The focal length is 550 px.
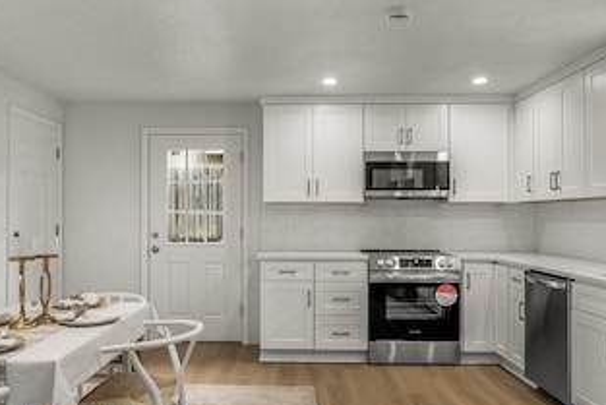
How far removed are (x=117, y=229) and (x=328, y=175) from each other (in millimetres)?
2195

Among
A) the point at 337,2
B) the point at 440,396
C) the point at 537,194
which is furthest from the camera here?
the point at 537,194

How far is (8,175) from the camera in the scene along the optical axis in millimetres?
4344

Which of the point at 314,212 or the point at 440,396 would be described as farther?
the point at 314,212

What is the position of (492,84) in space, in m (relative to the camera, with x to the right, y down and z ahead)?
(1.59, -0.99, 4.79)

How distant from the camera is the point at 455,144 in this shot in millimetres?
5183

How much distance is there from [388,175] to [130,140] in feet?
8.42

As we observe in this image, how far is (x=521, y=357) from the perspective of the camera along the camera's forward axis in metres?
4.24

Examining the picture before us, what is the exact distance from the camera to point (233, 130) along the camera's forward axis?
5516 mm

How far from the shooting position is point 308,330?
4801mm

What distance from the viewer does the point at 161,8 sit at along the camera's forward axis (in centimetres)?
300

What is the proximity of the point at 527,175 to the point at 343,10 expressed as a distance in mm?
2659

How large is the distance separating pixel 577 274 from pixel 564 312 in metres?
0.29

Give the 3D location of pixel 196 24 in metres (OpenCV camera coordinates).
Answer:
(-0.62, -1.02, 3.23)

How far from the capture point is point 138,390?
8.13ft

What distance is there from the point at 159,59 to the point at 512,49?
2.43 metres

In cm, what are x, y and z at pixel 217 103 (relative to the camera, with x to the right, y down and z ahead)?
(-86, -97, 552)

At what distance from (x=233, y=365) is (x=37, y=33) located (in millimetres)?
2928

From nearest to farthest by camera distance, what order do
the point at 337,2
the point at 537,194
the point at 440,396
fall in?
the point at 337,2 → the point at 440,396 → the point at 537,194

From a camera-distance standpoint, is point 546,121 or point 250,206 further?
point 250,206

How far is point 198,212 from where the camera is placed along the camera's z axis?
5507 millimetres

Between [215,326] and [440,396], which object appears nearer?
[440,396]

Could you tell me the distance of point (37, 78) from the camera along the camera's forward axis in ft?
14.9
